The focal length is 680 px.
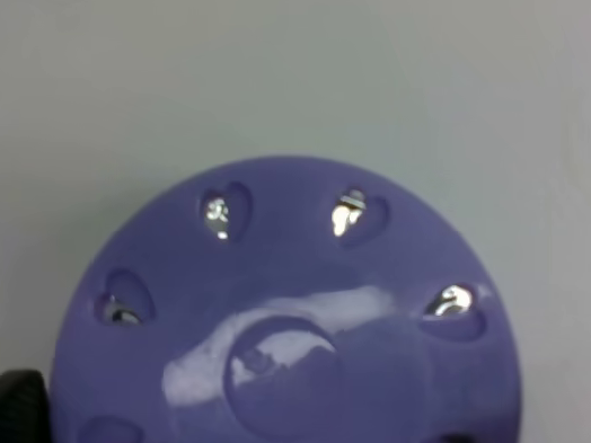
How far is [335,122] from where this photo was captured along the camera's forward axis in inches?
6.95

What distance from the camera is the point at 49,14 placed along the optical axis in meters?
0.188

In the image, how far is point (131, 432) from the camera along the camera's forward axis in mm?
103

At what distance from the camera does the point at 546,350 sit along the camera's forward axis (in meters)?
0.157

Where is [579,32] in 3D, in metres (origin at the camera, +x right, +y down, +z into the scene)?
(0.074, -0.050, 0.179)

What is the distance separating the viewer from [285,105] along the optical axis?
17.8cm

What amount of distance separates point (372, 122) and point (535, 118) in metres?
0.041

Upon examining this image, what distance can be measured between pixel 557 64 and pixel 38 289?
0.141 metres

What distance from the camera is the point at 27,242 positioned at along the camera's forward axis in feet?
0.556

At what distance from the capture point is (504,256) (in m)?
0.163

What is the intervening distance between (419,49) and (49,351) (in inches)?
4.69

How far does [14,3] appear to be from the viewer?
189 mm

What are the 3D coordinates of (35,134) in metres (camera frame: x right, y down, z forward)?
(-0.066, -0.022, 0.178)

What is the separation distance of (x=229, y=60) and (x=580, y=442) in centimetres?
12.5

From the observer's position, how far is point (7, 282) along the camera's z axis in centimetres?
16.7

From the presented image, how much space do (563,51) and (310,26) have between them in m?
0.066

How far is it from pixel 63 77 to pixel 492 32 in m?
0.114

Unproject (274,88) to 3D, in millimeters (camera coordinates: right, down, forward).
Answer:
(-5, -35, 180)
